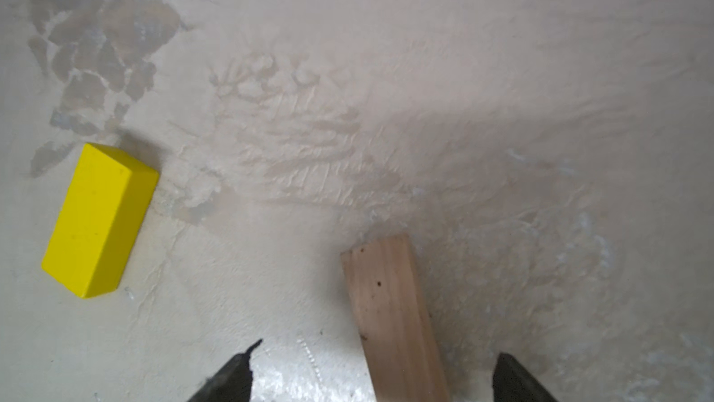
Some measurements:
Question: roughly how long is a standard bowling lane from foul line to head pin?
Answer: It's 60 feet, or about 18.3 metres.

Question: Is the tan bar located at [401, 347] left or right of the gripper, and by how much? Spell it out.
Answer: right: eleven millimetres

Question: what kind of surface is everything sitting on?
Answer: A worn, blotchy grey-beige surface

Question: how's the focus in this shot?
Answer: A little soft

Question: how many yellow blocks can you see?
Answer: There is one yellow block.

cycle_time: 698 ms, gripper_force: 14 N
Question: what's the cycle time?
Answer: The cycle time is 698 ms.

